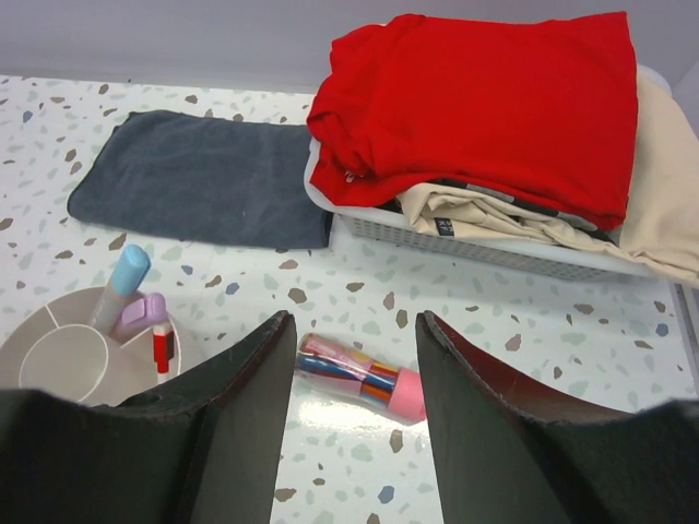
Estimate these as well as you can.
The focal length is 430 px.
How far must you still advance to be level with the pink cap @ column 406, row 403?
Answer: Around 6.6 centimeters to go.
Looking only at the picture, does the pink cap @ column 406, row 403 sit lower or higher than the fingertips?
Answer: In the picture, the pink cap @ column 406, row 403 appears lower than the fingertips.
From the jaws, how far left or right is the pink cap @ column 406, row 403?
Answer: From here, 4.3 centimeters to the right.
